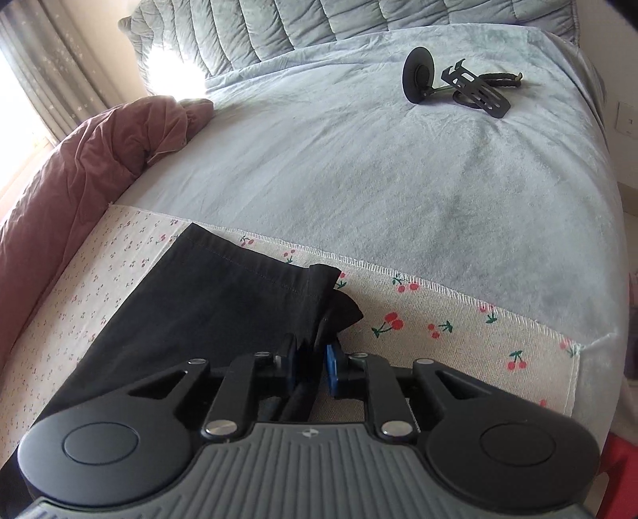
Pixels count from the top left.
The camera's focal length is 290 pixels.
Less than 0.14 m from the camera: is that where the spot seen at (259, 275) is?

No.

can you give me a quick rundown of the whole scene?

it's a bed with a light grey cover and a quilted grey piece at the far end, with pink bedding on the left and a curtained window behind it. a cream cloth with a red cherry print is spread across the bed, with a black cloth on top of it by the gripper. another black device with a round disc is lying further back on the bed.

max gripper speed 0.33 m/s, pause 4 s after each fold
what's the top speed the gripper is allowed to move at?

0.33 m/s

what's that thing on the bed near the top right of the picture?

it's a black gripper-like device with a round disc on one side.

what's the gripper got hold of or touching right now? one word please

cloth

